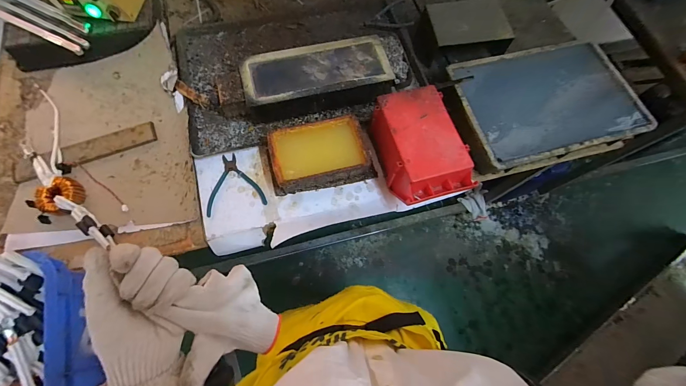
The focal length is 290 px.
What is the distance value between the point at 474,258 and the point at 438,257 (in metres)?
0.19

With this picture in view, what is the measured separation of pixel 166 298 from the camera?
0.896 ft

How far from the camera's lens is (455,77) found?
2.394 feet

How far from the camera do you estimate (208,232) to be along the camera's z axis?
0.61 metres

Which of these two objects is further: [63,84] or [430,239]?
[430,239]

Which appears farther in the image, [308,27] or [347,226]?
[347,226]

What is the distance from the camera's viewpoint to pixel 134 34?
0.76 meters

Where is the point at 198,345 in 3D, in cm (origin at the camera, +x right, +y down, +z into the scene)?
(-14.9, 15.8, 29.8)

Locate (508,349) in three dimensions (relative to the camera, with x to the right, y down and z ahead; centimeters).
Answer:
(78.0, 73.6, 135.9)

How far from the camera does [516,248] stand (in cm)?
156.1

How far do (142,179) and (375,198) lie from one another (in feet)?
1.79

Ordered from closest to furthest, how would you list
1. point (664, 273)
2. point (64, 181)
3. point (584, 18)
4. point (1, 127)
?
point (64, 181) < point (1, 127) < point (584, 18) < point (664, 273)

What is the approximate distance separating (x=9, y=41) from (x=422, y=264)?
1.66 m

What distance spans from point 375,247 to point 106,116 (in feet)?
3.85

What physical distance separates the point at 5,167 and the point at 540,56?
4.354 feet

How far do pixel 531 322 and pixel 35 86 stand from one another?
213.9 centimetres

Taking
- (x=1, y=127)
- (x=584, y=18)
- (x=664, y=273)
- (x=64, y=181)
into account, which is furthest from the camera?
(x=664, y=273)

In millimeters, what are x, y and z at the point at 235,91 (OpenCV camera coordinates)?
(-242, -229, 649)

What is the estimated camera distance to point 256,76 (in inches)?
25.83

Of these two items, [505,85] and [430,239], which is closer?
[505,85]

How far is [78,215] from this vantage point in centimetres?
60.9

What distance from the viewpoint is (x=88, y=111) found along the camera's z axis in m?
0.72

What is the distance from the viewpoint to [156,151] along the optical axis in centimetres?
70.1
